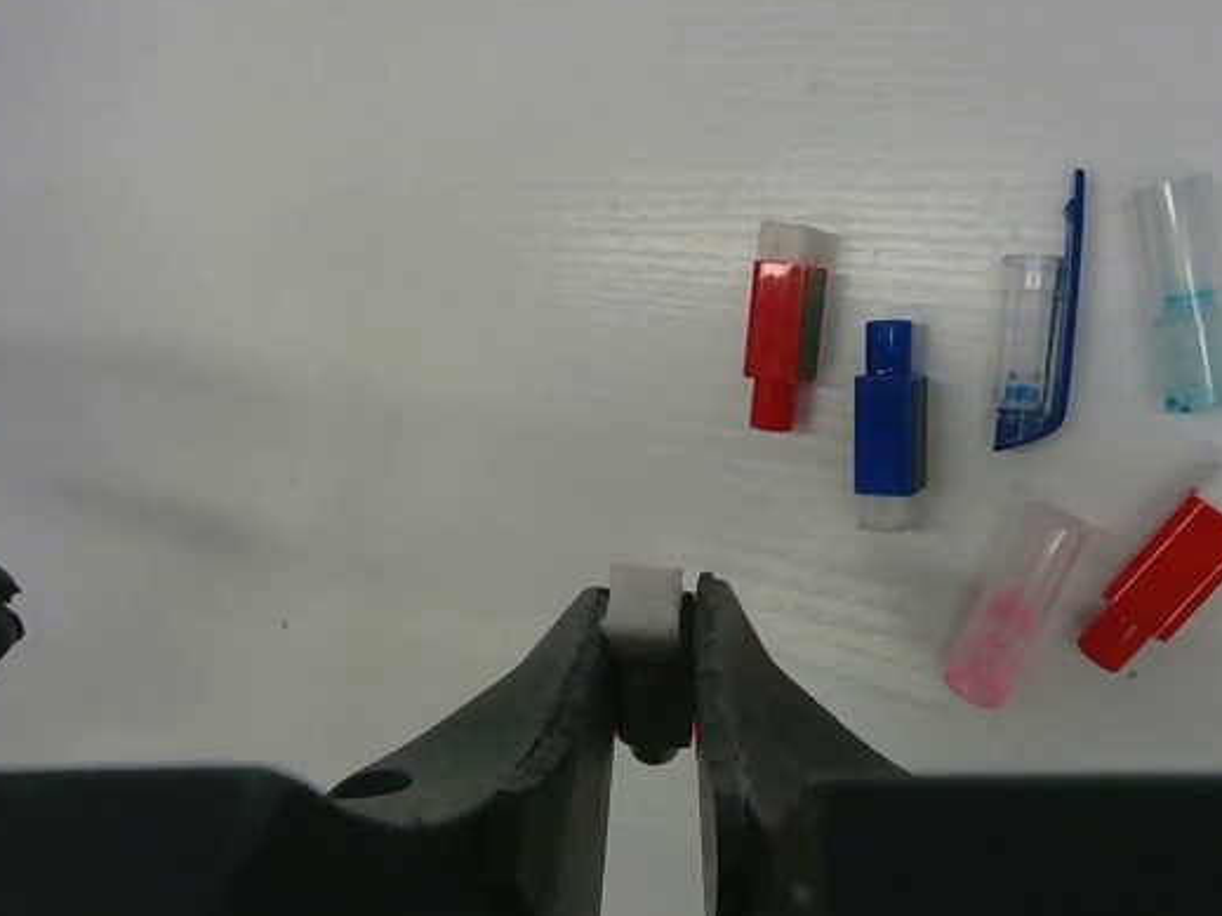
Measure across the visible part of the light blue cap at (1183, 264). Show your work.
True size ≈ 3.9 cm
Edges: (1171, 180), (1204, 411)
Apparent size = √((1204 - 1171)² + (411 - 180)²) = 233 px
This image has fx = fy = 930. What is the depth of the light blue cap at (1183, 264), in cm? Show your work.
Distance from the camera = focal length × true size / apparent size = 930 × 3.9 / 233 = 15.6 cm
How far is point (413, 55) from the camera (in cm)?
22.7
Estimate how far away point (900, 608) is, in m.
0.19
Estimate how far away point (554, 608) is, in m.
0.23
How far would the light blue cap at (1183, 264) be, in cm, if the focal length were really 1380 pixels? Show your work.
Distance from the camera = focal length × true size / apparent size = 1380 × 3.9 / 233 = 23.1 cm
